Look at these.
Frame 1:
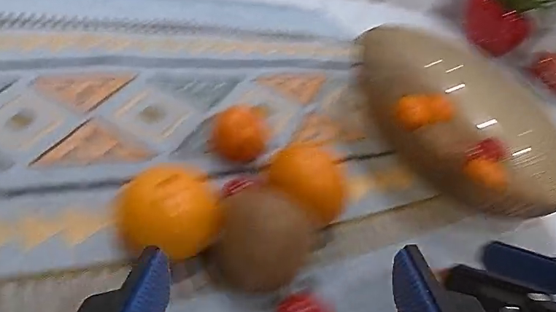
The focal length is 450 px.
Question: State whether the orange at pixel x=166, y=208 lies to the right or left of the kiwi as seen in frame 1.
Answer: left

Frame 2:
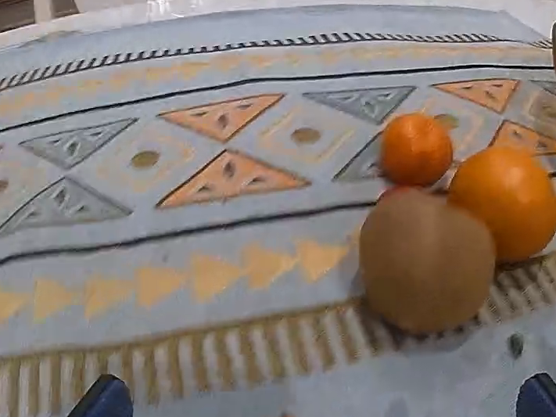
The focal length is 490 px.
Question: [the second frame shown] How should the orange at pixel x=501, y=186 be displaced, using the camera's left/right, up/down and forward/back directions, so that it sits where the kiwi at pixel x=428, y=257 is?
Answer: left: 4.2 centimetres, then down: 3.1 centimetres, then back: 2.8 centimetres

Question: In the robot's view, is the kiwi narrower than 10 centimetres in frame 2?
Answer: yes

